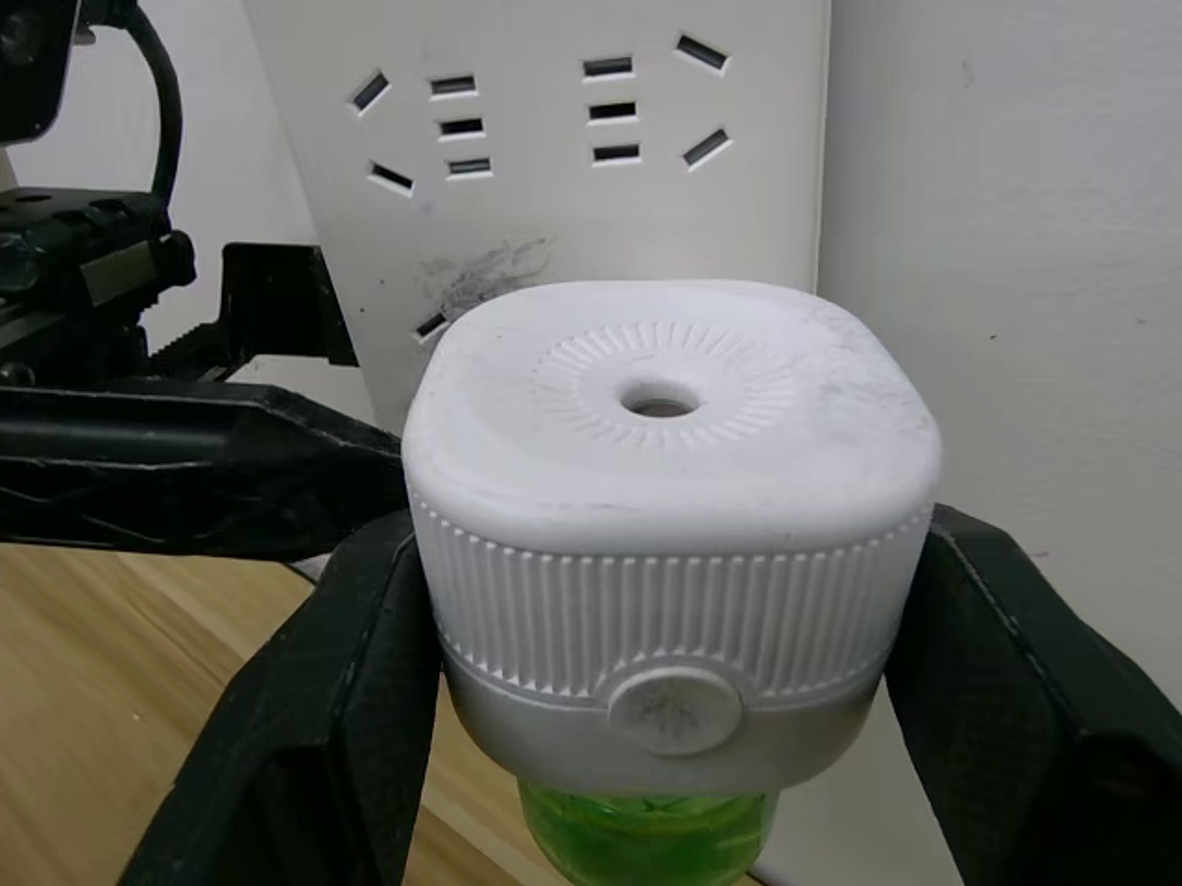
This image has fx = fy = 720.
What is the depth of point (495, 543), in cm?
6.4
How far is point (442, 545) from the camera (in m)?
0.069
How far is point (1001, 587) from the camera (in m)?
0.069
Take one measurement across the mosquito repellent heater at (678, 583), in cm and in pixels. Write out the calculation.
Real span ≈ 4.9 cm
Endpoints: (427, 583), (911, 583)
Span in pixels = 911 − 427 = 484 px
